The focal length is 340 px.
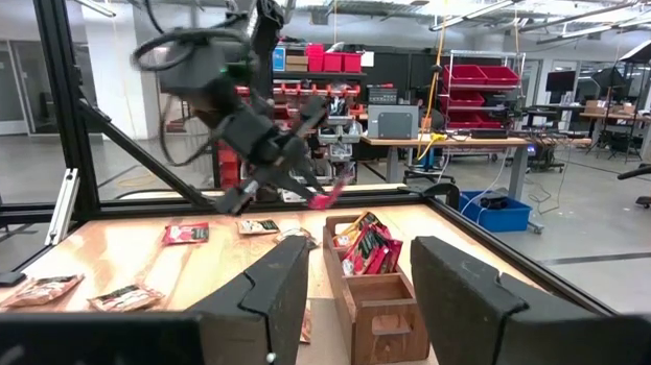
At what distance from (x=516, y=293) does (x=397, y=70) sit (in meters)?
4.35

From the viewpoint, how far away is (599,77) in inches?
177.99

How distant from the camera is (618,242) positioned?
270.4 centimetres

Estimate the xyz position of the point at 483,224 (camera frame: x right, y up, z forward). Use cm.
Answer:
(133.0, -35.6, 283.0)

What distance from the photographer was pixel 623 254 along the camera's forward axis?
2.49 metres

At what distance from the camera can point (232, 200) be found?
391 mm

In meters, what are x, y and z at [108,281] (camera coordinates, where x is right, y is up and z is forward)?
(-0.304, -0.138, 0.467)

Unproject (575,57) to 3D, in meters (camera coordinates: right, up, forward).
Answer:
(3.677, 1.839, 4.923)

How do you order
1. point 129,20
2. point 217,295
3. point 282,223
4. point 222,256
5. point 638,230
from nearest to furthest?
point 217,295 < point 222,256 < point 282,223 < point 638,230 < point 129,20

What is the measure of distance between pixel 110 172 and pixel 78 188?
3.22 meters

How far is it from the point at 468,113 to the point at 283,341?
381.0cm

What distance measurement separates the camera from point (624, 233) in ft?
9.47

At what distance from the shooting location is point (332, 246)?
1.498 ft

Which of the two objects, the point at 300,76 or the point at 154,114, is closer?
the point at 300,76

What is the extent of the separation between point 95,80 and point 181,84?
15.519 ft

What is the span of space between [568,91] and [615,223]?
202.6 centimetres

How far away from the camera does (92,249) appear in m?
0.56

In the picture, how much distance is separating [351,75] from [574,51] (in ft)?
15.36

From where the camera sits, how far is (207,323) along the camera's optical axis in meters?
0.04

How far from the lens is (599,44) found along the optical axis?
4909mm

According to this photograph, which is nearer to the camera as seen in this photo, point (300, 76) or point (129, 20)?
point (300, 76)

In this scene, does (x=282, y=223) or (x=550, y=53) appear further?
(x=550, y=53)

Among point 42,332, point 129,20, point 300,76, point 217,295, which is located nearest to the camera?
point 42,332
